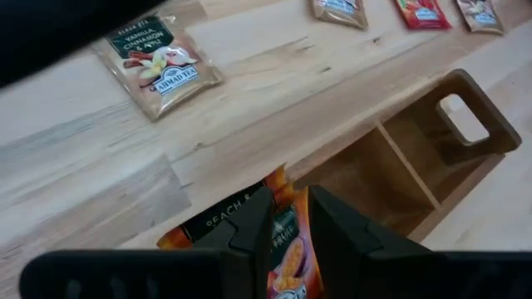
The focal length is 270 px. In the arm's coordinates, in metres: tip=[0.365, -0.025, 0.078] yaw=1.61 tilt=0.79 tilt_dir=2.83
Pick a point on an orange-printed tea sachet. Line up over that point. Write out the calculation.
Orange-printed tea sachet: pixel (286, 244)
Where the gripper would land: (274, 207)
Offset right in the image ≈ 0.006 m
Offset up in the image ≈ -0.017 m
Image right, in the arm's axes = (cos(yaw), sin(yaw)) = (cos(1.61), sin(1.61)) = (-0.039, 0.999)
Image up, in the arm's axes = (-sin(yaw), cos(yaw)) = (-0.999, -0.039)
Move = offset right × image right + offset up × image up = 0.006 × (-0.039, 0.999) + (-0.017) × (-0.999, -0.039) = (0.017, 0.007) m
Target = tip + move = (0.365, -0.025) + (0.017, 0.007) = (0.382, -0.018) m
Length of the move = √(0.017² + 0.007²) = 0.018 m
Lined up already (within 0.02 m)? 0.018 < 0.02, so yes
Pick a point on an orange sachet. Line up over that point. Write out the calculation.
Orange sachet: pixel (289, 228)
Where the gripper would land: (274, 207)
Offset right in the image ≈ 0.008 m
Offset up in the image ≈ -0.009 m
Image right, in the arm's axes = (cos(yaw), sin(yaw)) = (cos(1.61), sin(1.61)) = (-0.039, 0.999)
Image up, in the arm's axes = (-sin(yaw), cos(yaw)) = (-0.999, -0.039)
Move = offset right × image right + offset up × image up = 0.008 × (-0.039, 0.999) + (-0.009) × (-0.999, -0.039) = (0.009, 0.008) m
Target = tip + move = (0.365, -0.025) + (0.009, 0.008) = (0.374, -0.017) m
Length of the move = √(0.009² + 0.008²) = 0.012 m
Lined up already (within 0.02 m)? 0.012 < 0.02, so yes
